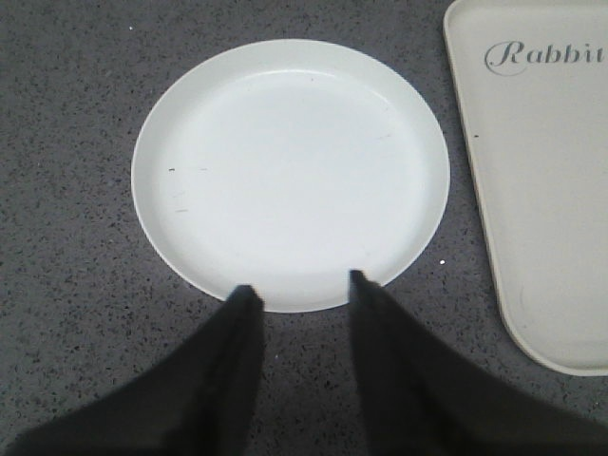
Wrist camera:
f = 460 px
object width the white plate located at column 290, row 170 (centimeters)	18.4
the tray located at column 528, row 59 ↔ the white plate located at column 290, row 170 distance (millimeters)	187
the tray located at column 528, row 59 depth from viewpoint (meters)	0.328
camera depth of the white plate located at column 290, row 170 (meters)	0.294
